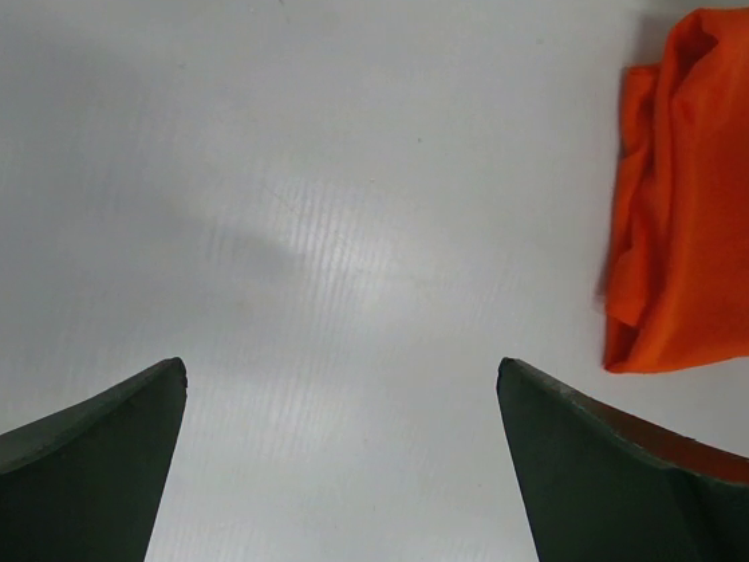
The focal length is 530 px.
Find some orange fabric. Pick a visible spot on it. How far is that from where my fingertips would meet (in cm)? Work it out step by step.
Where the fingertips would meet: pixel (340, 370), depth ≈ 14.9 cm
Orange fabric: pixel (689, 264), depth ≈ 29.3 cm
Forward = object depth - fingertip depth = 29.3 - 14.9 = 14.4 cm
Right of the fingertips ≈ 19.5 cm
Down from the fingertips ≈ -4.3 cm
Total distance = √(forward² + right² + down²) = √(14.4² + 19.5² + (-4.3)²) = 24.6 cm
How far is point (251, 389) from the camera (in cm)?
25.1
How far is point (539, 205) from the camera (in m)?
0.28
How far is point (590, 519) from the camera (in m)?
0.09
